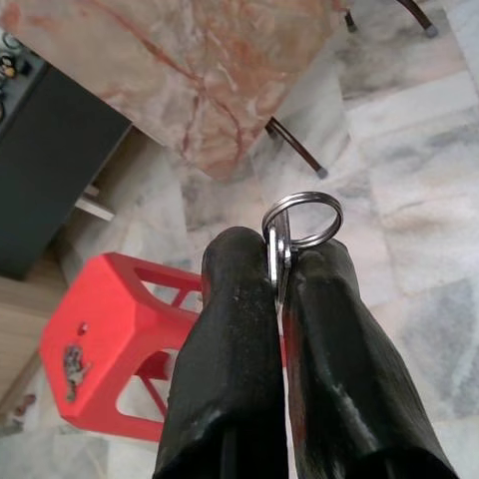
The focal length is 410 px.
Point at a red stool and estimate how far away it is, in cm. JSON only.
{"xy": [108, 318], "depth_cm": 78.4}
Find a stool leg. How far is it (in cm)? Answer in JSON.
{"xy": [429, 29], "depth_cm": 109.8}
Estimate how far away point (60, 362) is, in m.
0.838
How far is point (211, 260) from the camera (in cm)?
8.5
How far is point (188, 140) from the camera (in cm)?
93.7
